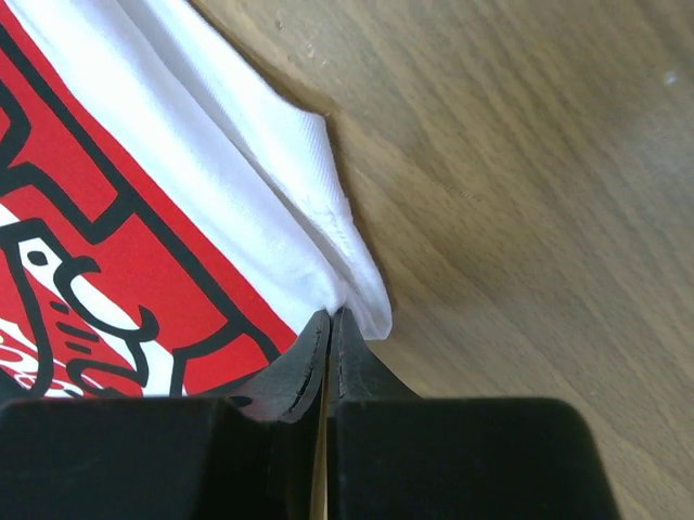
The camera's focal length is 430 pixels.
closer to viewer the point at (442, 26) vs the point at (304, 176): the point at (442, 26)
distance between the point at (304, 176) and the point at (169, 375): 12 cm
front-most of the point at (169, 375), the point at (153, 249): the point at (153, 249)
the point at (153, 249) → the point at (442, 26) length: 12 cm
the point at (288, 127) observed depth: 13 cm
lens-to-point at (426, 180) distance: 12 cm
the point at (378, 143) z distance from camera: 12 cm
